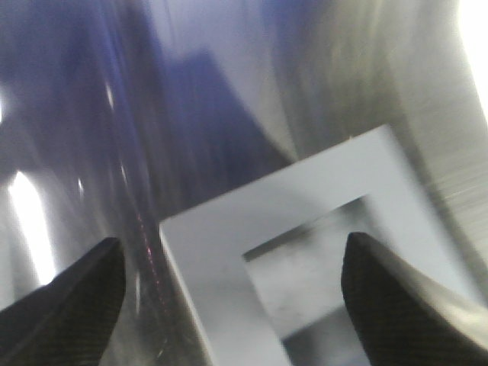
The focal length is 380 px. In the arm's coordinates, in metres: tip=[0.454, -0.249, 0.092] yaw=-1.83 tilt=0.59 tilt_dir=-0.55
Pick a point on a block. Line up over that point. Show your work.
Block: at (306, 251)
Spot straight below the gripper: (237, 260)
Gap right in the picture ≈ 0.032 m
Gap up in the picture ≈ 0.002 m
Picture right, in the arm's axes = (cos(yaw), sin(yaw)) = (cos(-1.83), sin(-1.83)) = (-0.256, -0.967)
Picture up, in the arm's axes = (-sin(yaw), cos(yaw)) = (0.967, -0.256)
Move = gap right × picture right + gap up × picture up = 0.032 × (-0.256, -0.967) + 0.002 × (0.967, -0.256) = (-0.006, -0.031) m
Target = tip + move = (0.454, -0.249) + (-0.006, -0.031) = (0.448, -0.280) m
Length of the move = √((-0.006)² + (-0.031)²) = 0.032 m
Lined up before moving (within 0.02 m)? 0.032 ≥ 0.02, so no
